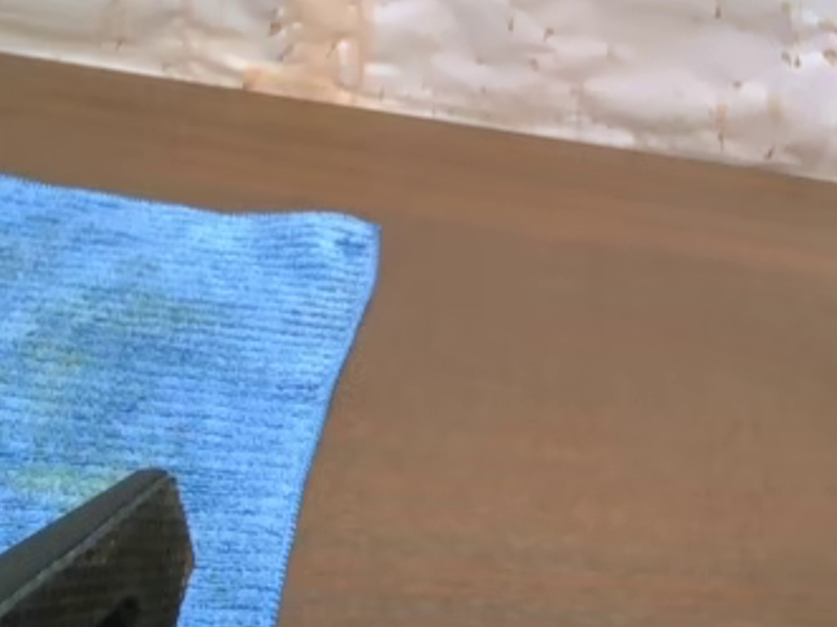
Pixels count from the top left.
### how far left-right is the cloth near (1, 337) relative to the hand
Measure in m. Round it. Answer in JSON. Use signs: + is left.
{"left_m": 0.23}

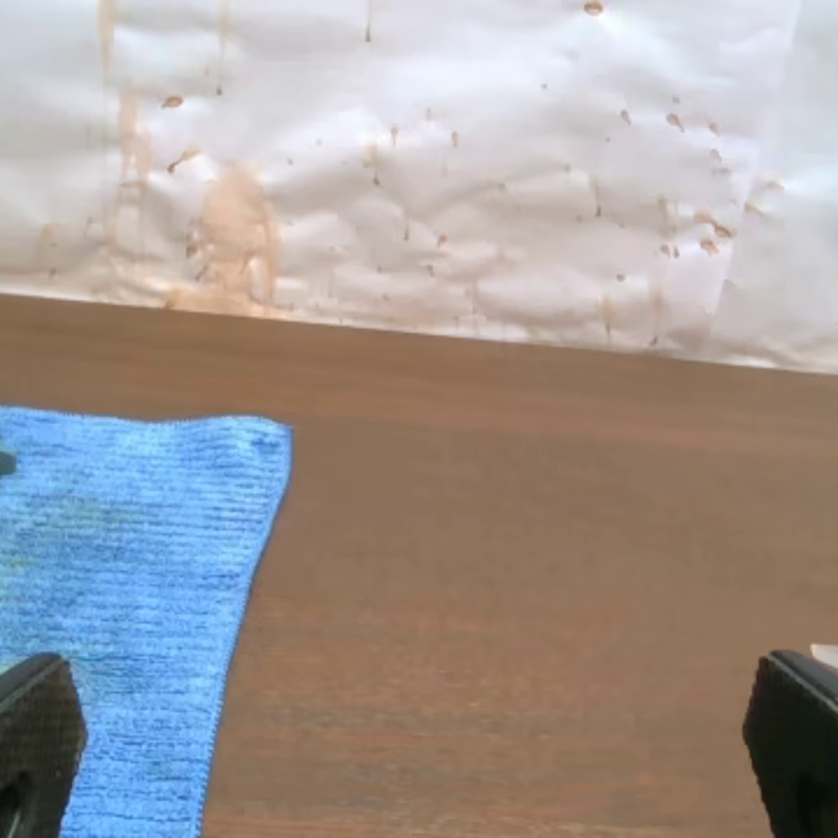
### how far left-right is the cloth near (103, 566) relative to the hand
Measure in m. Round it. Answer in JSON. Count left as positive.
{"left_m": 0.15}

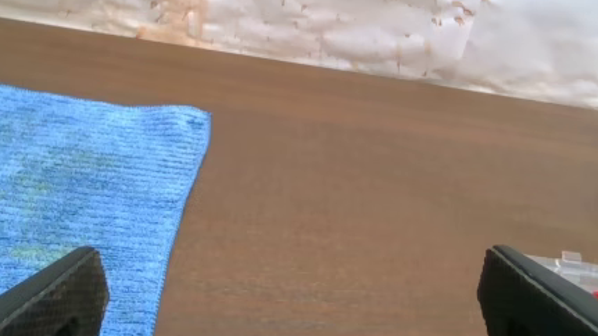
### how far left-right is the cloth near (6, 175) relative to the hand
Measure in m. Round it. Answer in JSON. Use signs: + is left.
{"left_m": 0.23}

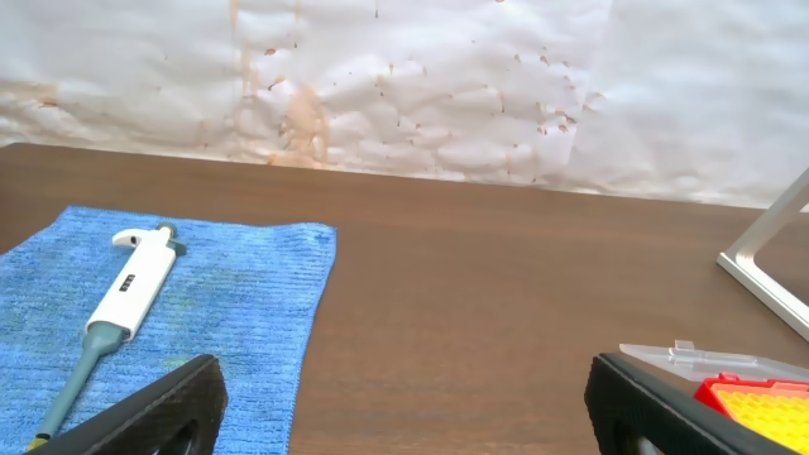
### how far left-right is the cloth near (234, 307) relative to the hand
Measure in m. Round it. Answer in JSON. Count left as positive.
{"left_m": 0.15}

